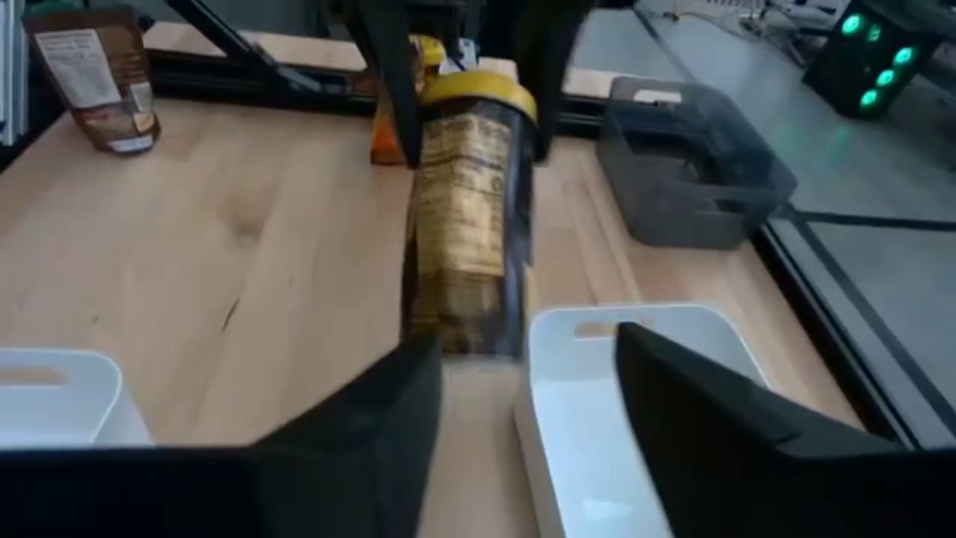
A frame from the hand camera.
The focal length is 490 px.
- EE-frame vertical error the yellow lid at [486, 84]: Up 0.056 m
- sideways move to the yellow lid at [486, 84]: Left 0.007 m
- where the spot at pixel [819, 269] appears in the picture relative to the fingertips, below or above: Above
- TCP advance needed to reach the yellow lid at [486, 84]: 0.096 m
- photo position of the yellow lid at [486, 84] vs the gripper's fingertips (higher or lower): Higher
